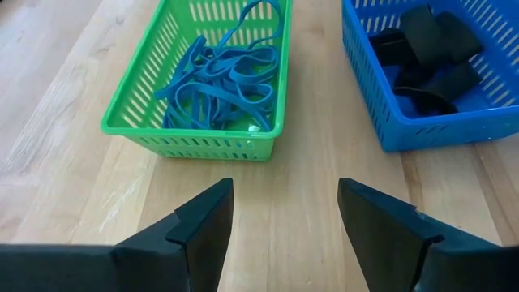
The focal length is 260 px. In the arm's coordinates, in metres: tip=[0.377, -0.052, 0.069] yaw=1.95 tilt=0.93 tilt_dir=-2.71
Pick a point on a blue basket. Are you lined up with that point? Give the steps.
Blue basket: at (485, 121)
Spot straight below the gripper: (285, 240)
Offset right in the image ≈ 0.114 m
Offset up in the image ≈ 0.049 m
Image right, in the arm's axes = (cos(yaw), sin(yaw)) = (cos(1.95), sin(1.95)) = (-0.370, 0.929)
Image up, in the arm's axes = (-sin(yaw), cos(yaw)) = (-0.929, -0.370)
Move = offset right × image right + offset up × image up = 0.114 × (-0.370, 0.929) + 0.049 × (-0.929, -0.370) = (-0.088, 0.088) m
New position = tip + move = (0.377, -0.052) + (-0.088, 0.088) = (0.289, 0.036) m
Length of the move = √((-0.088)² + 0.088²) = 0.124 m
Lined up (within 0.02 m)? 0.124 ≥ 0.02, so no
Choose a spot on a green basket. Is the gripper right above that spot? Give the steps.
Green basket: at (186, 19)
Spot straight below the gripper: (285, 240)
Offset right in the image ≈ -0.082 m
Offset up in the image ≈ 0.189 m
Image right, in the arm's axes = (cos(yaw), sin(yaw)) = (cos(1.95), sin(1.95)) = (-0.370, 0.929)
Image up, in the arm's axes = (-sin(yaw), cos(yaw)) = (-0.929, -0.370)
Move = offset right × image right + offset up × image up = -0.082 × (-0.370, 0.929) + 0.189 × (-0.929, -0.370) = (-0.145, -0.146) m
New position = tip + move = (0.377, -0.052) + (-0.145, -0.146) = (0.232, -0.198) m
Length of the move = √((-0.145)² + (-0.146)²) = 0.206 m
Lined up (within 0.02 m)? 0.206 ≥ 0.02, so no
